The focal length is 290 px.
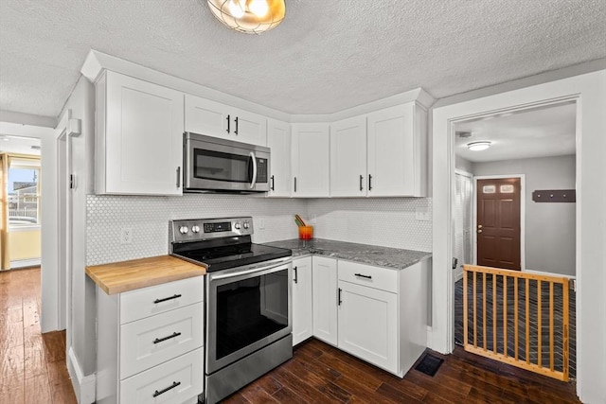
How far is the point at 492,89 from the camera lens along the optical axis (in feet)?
7.43

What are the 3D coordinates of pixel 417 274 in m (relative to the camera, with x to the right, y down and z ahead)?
(0.94, 0.60, 2.37)

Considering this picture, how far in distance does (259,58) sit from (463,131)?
9.59ft

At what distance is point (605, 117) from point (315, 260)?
2.26 metres

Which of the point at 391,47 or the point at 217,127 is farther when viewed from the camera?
the point at 217,127

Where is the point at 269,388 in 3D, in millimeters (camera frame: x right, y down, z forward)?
(-241, 1336, 2053)

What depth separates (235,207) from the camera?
283cm

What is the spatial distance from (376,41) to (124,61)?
1563 mm

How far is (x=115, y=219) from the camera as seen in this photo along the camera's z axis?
206 cm

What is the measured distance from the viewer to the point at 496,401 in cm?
191

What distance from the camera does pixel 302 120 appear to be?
2.97 metres

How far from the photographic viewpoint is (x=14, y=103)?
2561 millimetres

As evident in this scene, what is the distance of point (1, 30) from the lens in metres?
1.51

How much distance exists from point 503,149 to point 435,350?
369 centimetres

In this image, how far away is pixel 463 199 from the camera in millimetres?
5344

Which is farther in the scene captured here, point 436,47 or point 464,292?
point 464,292

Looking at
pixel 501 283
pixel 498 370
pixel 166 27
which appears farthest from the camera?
pixel 501 283

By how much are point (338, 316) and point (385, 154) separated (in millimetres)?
1481

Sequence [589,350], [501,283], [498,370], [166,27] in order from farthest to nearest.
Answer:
[501,283]
[498,370]
[589,350]
[166,27]

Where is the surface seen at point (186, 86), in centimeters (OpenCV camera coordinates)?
(-88, -87, 215)

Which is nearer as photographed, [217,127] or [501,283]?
[217,127]

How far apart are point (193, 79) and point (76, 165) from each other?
107 centimetres

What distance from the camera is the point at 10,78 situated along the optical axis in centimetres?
207
